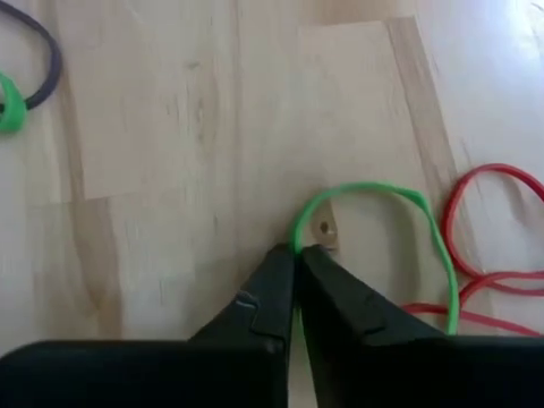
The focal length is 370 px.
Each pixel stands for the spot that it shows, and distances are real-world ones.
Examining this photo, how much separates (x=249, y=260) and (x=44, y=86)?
71 mm

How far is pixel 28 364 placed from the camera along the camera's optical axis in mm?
33

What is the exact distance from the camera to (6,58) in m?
0.097

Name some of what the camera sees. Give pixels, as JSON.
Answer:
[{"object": "green band", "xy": [428, 211]}]

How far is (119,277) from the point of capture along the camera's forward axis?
0.306 ft

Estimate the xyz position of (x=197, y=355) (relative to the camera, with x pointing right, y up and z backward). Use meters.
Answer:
(-0.007, -0.014, -0.034)

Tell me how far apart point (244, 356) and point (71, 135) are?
8.6cm

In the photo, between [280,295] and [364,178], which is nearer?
[280,295]

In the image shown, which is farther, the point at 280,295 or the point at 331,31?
the point at 331,31

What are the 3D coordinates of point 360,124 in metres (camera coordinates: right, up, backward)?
(0.026, 0.023, -0.107)

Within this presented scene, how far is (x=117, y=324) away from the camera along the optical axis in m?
0.092

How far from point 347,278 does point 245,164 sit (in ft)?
0.133

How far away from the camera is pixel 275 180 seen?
0.102 meters

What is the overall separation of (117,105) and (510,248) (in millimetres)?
118

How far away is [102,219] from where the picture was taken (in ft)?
0.310

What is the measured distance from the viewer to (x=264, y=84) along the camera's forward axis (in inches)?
4.13

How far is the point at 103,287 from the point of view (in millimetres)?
92
